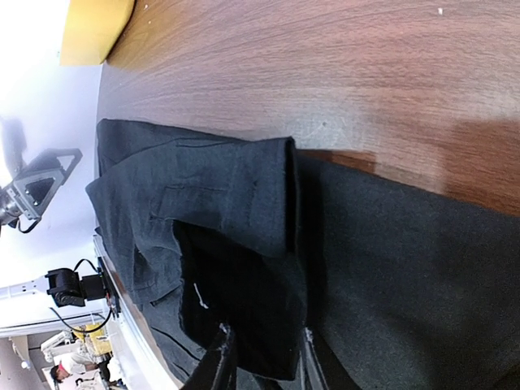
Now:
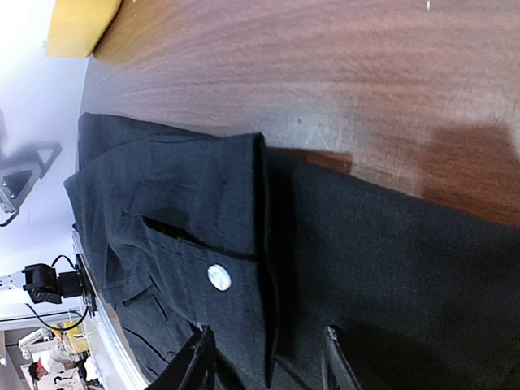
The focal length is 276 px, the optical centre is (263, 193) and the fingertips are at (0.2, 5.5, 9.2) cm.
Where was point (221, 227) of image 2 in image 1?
[252, 226]
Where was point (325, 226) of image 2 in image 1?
[352, 221]
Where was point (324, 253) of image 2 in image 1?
[351, 247]
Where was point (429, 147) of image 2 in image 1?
[446, 146]
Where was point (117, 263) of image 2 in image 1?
[144, 265]
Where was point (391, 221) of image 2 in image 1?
[413, 215]
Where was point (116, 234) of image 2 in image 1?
[145, 237]
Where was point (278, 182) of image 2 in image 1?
[307, 182]
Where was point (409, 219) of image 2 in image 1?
[430, 213]
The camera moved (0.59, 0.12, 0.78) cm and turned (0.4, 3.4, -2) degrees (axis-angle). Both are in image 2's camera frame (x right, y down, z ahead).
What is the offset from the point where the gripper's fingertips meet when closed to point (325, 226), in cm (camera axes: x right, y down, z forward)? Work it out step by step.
Same point in image 1: (352, 221)
Lens distortion: small
With the camera's turn undone = (352, 221) rotated by (-0.4, -3.4, 2) degrees = (333, 225)
Disparity in x = 333 - 325 = 8 px, too small to triangulate
Depth by eye ≈ 9.8 cm
Right of the camera = (x - centre x) × depth / focal length = (325 - 263) × 9.8 / 276 = 2.2 cm
Down from the camera = (y - centre y) × depth / focal length = (226 - 193) × 9.8 / 276 = 1.2 cm
From the fingertips = (right, down, depth) - fingertips = (2.2, 1.2, 9.8) - (0.2, 5.5, 9.2) = (2.0, -4.3, 0.6) cm
Between the fingers? no
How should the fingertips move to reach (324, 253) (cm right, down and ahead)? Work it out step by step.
Same point in image 1: (351, 247)
Lens distortion: small
With the camera's turn undone = (351, 247) rotated by (-0.4, -3.4, 2) degrees = (331, 251)
Disparity in x = 331 - 324 = 7 px, too small to triangulate
Depth by eye ≈ 9.9 cm
Right of the camera = (x - centre x) × depth / focal length = (324 - 263) × 9.9 / 276 = 2.2 cm
Down from the camera = (y - centre y) × depth / focal length = (253 - 193) × 9.9 / 276 = 2.2 cm
From the fingertips = (right, down, depth) - fingertips = (2.2, 2.2, 9.9) - (0.2, 5.5, 9.2) = (2.0, -3.3, 0.7) cm
Between the fingers? no
